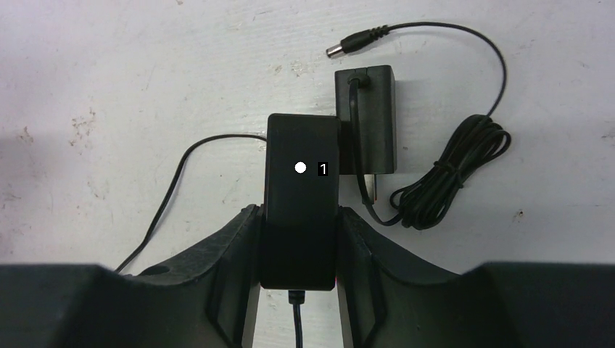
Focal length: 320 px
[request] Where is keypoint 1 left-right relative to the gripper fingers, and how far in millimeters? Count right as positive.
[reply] 1
